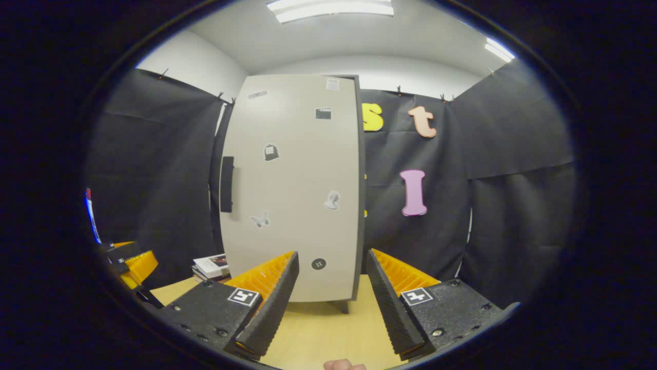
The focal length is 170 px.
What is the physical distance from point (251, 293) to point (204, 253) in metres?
1.061

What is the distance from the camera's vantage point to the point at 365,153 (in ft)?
3.153

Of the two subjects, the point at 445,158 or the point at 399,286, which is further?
the point at 445,158

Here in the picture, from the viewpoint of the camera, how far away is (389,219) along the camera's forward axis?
885mm

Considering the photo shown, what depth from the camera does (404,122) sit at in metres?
0.916

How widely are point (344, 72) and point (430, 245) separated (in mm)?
1657

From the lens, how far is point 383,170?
3.036ft

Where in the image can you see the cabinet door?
(292,190)

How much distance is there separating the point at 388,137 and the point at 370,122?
0.545ft

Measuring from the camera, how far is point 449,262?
0.781m

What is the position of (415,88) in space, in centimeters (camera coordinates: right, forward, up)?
(67.6, 92.3, 89.3)

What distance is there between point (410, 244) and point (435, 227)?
0.194 m

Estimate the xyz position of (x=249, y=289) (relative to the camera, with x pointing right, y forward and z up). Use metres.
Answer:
(-0.052, 0.079, -0.074)

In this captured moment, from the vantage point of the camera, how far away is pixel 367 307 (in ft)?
1.557

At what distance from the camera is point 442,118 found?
842 millimetres

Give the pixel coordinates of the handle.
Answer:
(227, 184)

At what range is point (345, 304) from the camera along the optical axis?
48.7 cm

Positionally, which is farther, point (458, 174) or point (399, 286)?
point (458, 174)
